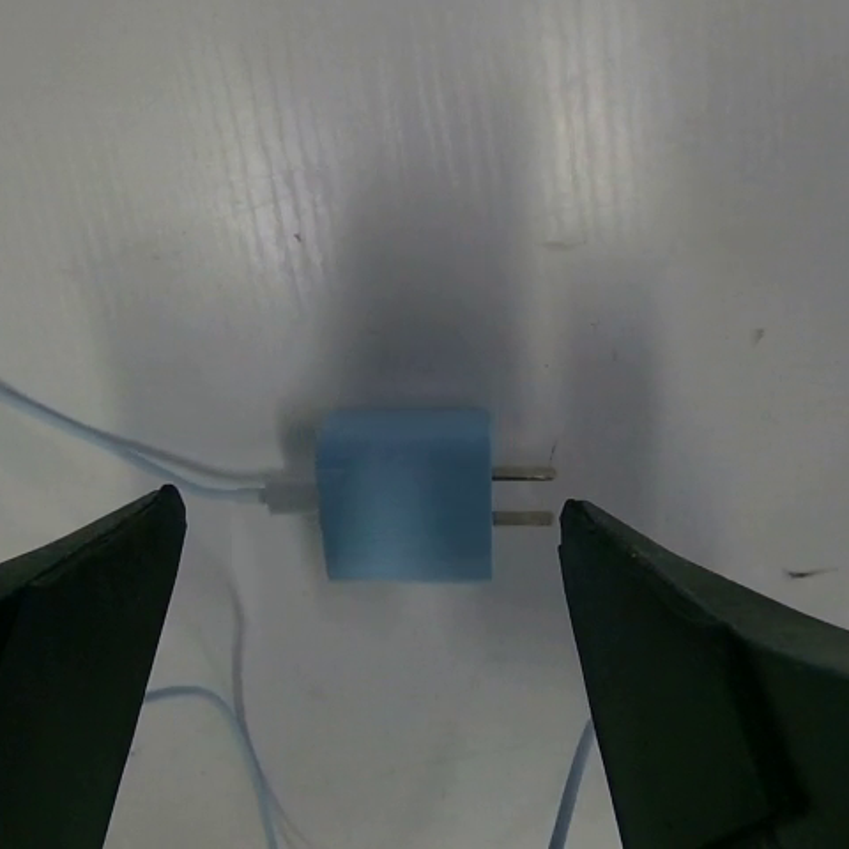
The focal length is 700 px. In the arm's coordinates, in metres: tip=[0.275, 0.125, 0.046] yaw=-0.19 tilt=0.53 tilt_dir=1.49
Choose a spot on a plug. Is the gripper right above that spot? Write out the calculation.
Plug: at (405, 476)
Spot straight below the gripper: (377, 479)
Error right in the picture ≈ 0.006 m
Error up in the picture ≈ 0.001 m
Picture right, in the arm's axes = (cos(yaw), sin(yaw)) = (cos(-0.19), sin(-0.19)) = (0.982, -0.189)
Picture up, in the arm's axes = (-sin(yaw), cos(yaw)) = (0.189, 0.982)
Move = error right × picture right + error up × picture up = 0.006 × (0.982, -0.189) + 0.001 × (0.189, 0.982) = (0.006, 0.000) m
New position = tip + move = (0.275, 0.125) + (0.006, 0.000) = (0.281, 0.125) m
Length of the move = √(0.006² + 0.000²) = 0.006 m
Lined up (within 0.02 m)? 0.006 < 0.02, so yes
